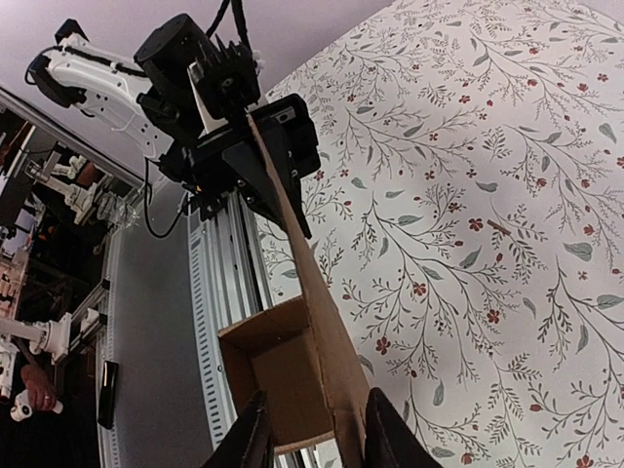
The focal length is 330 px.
Looking through the camera, the surface at (x=416, y=93) is about 47.2 centimeters away.
From the lens, the surface at (x=174, y=380) is about 50.7 centimeters away.
The camera's distance to the surface at (x=564, y=27) comes out to 35.4 centimeters.
Between the surface at (x=530, y=107) and the surface at (x=138, y=40), the one closer to the camera is the surface at (x=530, y=107).
Straight-line distance, the surface at (x=530, y=107) to the surface at (x=564, y=27): 20.0 centimeters.
Of the surface at (x=229, y=395) and the surface at (x=552, y=138), the camera is farther from the surface at (x=229, y=395).
